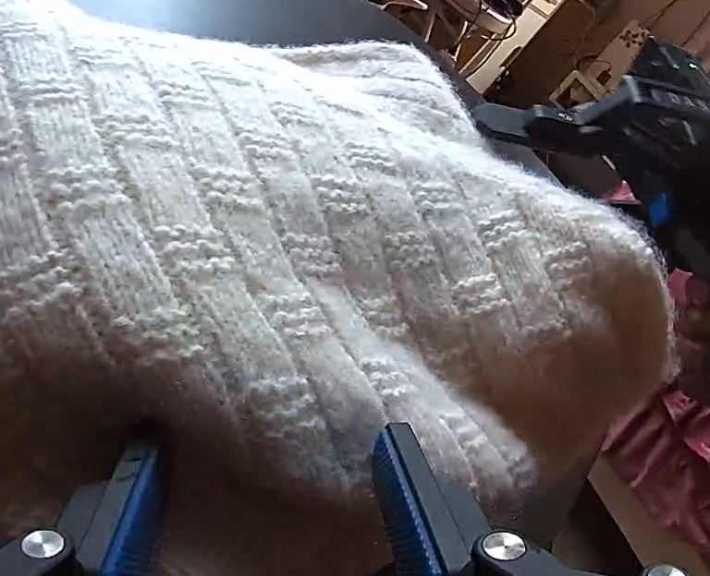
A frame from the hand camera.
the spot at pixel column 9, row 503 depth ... 11.3 centimetres
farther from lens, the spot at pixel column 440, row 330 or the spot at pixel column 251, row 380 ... the spot at pixel column 440, row 330
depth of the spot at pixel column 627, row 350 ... 17.1 centimetres
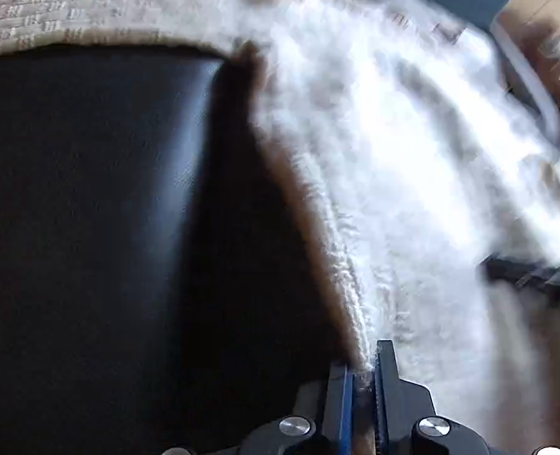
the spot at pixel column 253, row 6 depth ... 30.5 centimetres
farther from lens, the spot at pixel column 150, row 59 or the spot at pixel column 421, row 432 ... the spot at pixel column 150, row 59
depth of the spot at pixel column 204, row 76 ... 24.3 centimetres
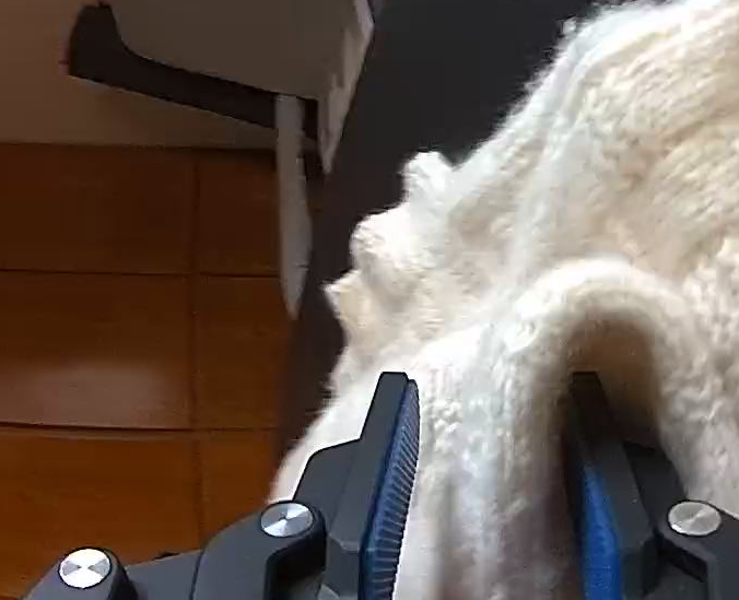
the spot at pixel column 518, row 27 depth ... 21.2 centimetres
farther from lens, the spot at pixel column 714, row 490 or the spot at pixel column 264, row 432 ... the spot at pixel column 264, row 432
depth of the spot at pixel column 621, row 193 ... 11.0 centimetres
